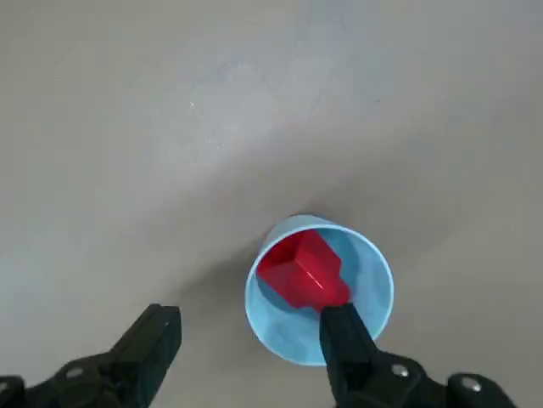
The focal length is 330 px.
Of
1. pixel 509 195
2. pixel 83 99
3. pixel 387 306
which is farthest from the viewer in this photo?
pixel 509 195

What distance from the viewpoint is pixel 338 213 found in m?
0.244

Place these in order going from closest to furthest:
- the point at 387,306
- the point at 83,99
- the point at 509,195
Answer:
the point at 387,306 → the point at 83,99 → the point at 509,195

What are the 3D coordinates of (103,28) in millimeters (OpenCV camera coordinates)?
(-115, -121, 219)

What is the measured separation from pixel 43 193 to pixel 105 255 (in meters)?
0.062

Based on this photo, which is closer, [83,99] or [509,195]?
[83,99]

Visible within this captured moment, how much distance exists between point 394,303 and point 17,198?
11.46 inches

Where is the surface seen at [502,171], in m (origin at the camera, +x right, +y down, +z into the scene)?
(0.172, -0.027, 0.244)

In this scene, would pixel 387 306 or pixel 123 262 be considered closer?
pixel 387 306

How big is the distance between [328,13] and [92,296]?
0.874ft

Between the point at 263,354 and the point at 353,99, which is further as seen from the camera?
the point at 263,354

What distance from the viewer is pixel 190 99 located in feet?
0.748

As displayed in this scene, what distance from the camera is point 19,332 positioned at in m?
0.248

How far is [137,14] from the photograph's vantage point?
8.62 inches

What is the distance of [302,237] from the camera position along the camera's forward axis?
0.613 ft

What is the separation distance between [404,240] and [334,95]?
4.72 inches

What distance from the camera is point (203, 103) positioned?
0.229m

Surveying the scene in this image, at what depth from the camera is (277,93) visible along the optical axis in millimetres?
230

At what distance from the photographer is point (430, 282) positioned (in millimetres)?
255

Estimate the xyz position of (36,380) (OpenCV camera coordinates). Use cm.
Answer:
(-18.5, 13.5, 25.4)

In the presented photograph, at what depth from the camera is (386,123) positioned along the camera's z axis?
0.236 meters

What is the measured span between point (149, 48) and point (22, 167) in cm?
12.3

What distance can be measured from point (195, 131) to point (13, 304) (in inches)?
7.47
